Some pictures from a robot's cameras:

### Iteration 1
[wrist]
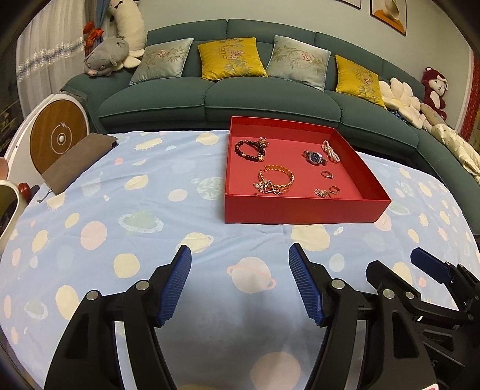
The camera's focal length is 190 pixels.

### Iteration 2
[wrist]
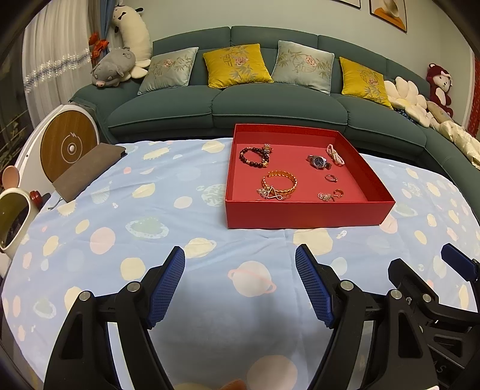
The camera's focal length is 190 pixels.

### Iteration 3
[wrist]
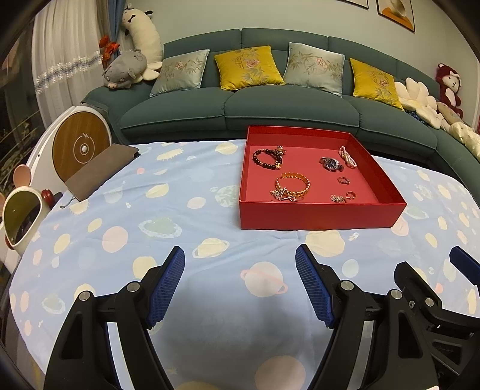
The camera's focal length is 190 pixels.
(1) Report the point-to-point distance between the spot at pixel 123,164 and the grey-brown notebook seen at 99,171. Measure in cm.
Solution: 7.0 centimeters
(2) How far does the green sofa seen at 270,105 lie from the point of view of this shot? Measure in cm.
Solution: 81.0 centimeters
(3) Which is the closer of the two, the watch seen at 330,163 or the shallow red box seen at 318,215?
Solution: The shallow red box
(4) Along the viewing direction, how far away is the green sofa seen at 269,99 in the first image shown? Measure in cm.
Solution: 79.0 centimeters
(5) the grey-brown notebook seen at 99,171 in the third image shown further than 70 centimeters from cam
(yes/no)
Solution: No
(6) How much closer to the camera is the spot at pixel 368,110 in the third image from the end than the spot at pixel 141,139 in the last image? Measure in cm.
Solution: 21.1 centimeters
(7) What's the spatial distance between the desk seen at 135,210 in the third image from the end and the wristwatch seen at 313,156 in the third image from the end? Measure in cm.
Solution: 32.6 centimeters
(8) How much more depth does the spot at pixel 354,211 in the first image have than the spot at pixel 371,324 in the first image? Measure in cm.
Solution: 16.6 centimeters
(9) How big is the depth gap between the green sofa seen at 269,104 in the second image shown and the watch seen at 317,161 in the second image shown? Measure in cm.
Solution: 47.0 centimeters
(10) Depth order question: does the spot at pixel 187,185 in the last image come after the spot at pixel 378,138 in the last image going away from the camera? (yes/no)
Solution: No
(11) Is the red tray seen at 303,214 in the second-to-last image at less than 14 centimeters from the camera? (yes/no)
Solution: No
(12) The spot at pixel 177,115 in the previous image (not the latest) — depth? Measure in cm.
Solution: 84.5 centimeters
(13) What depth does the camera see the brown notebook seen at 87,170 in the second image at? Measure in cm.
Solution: 33.3 centimeters
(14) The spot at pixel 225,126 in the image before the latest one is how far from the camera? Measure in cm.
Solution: 89.3 centimeters
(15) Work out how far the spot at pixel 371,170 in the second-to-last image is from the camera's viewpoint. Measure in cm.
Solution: 25.5 centimeters
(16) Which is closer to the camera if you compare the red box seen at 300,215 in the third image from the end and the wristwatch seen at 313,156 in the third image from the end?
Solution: The red box
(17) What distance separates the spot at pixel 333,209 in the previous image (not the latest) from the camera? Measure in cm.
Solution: 20.8 centimeters
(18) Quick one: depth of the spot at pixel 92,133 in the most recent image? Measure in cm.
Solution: 77.4 centimeters
